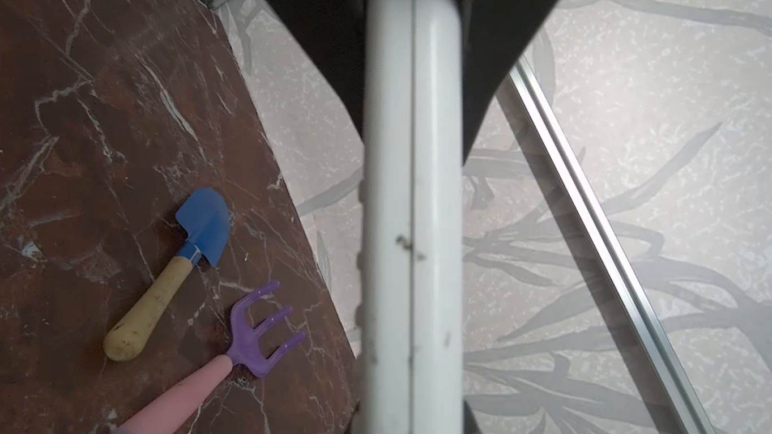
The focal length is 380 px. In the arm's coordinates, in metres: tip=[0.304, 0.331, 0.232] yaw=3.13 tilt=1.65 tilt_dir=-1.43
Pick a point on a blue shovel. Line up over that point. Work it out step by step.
Blue shovel: at (203, 212)
Where the gripper would land: below the image
Gap right in the image ≈ -0.058 m
Gap up in the image ≈ 0.289 m
Image right, in the arm's axes = (cos(yaw), sin(yaw)) = (cos(3.13), sin(3.13)) = (-1.000, 0.012)
Image up, in the arm's axes = (-sin(yaw), cos(yaw)) = (-0.012, -1.000)
Move = gap right * image right + gap up * image up = -0.058 * (-1.000, 0.012) + 0.289 * (-0.012, -1.000) = (0.055, -0.290) m
Target = tip + move = (0.304, 0.331) + (0.055, -0.290) = (0.359, 0.041) m
Length of the move = sqrt(0.055^2 + (-0.290)^2) = 0.295 m
Lined up before moving (within 0.02 m)? 0.295 >= 0.02, so no
